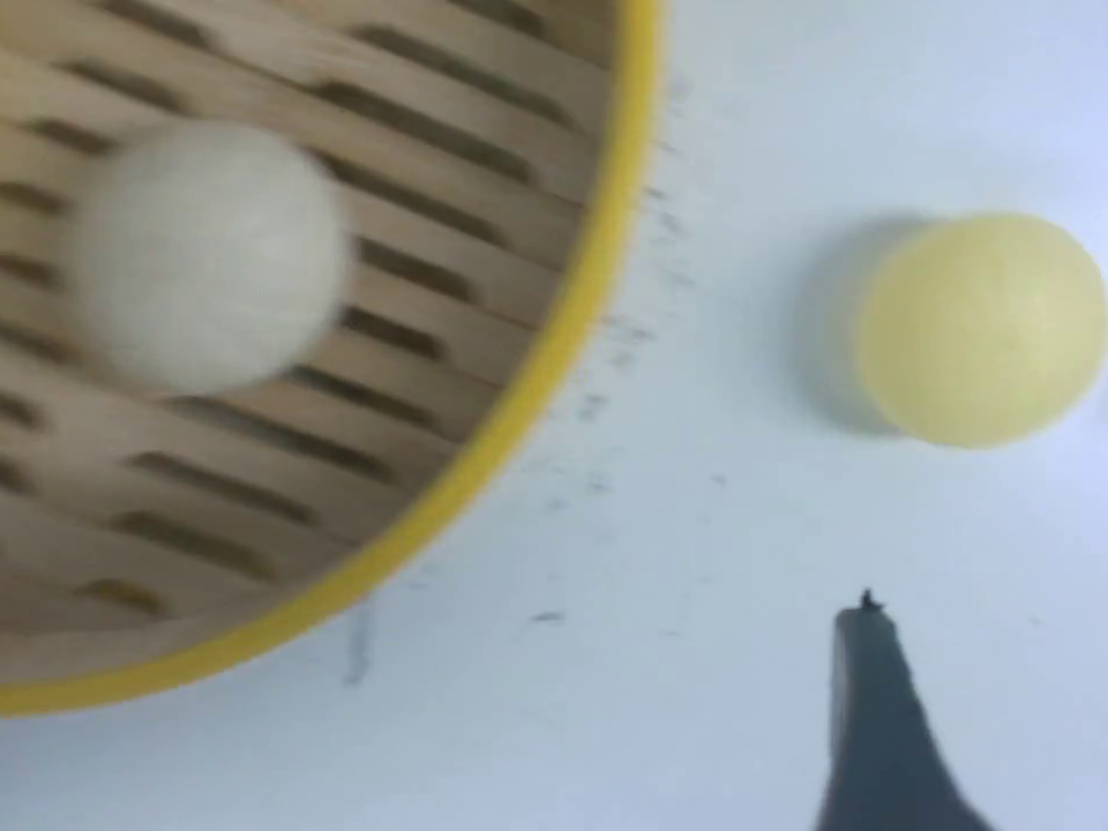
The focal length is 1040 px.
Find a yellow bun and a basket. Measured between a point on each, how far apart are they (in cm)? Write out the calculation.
Yellow bun: pixel (982, 324), depth ≈ 22.7 cm
Basket: pixel (126, 534), depth ≈ 23.1 cm
Difference in the image plane ≈ 19.3 cm
Depth difference = 23.1 - 22.7 = 0.4 cm
Distance = √(difference in the image plane² + depth difference²) = √(19.3² + 0.4²) = 19.3 cm
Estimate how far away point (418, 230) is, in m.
0.230
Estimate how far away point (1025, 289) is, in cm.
22.6
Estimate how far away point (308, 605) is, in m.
0.205
